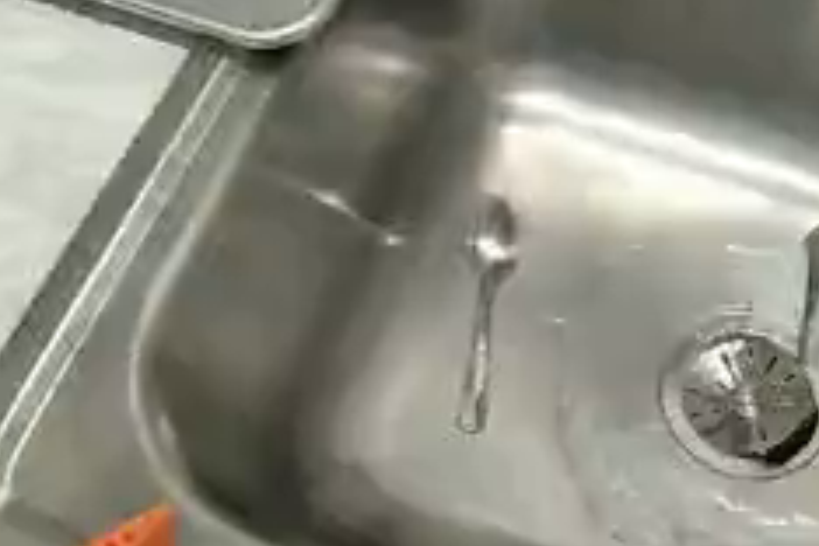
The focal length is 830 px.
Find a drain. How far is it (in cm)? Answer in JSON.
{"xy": [736, 390], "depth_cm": 54.4}
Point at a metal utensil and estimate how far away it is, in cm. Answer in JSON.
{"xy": [488, 246], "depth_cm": 56.1}
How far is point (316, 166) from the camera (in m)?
0.420
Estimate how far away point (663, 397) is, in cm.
54.3
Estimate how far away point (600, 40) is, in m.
0.554
